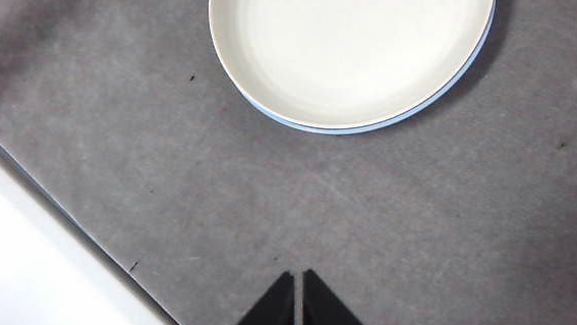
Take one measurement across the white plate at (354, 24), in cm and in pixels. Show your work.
True size ≈ 19.7 cm
Opposite edges: (211, 33), (488, 33)
Size in the image = 488 - 211 = 277 px
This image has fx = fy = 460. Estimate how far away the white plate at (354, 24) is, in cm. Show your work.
Distance = focal length × true size / size in the image = 460 × 19.7 / 277 = 32.7 cm
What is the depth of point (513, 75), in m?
0.312
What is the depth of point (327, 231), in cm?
32.2
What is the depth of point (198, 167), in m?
0.362
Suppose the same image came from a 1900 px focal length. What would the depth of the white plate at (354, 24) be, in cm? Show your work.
Distance = focal length × true size / size in the image = 1900 × 19.7 / 277 = 135.1 cm
